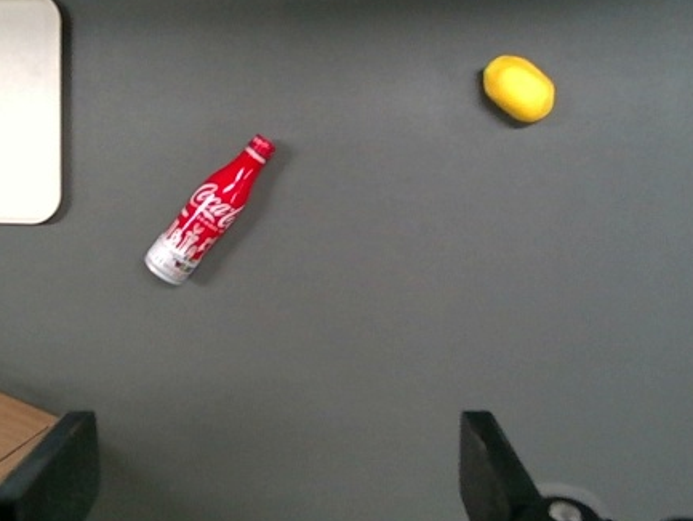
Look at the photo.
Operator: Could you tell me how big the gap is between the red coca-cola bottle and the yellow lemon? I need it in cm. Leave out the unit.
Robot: 23.5
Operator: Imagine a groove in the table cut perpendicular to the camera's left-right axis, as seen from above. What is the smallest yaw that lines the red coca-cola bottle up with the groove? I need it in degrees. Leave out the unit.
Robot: 41
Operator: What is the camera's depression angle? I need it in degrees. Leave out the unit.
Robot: 81
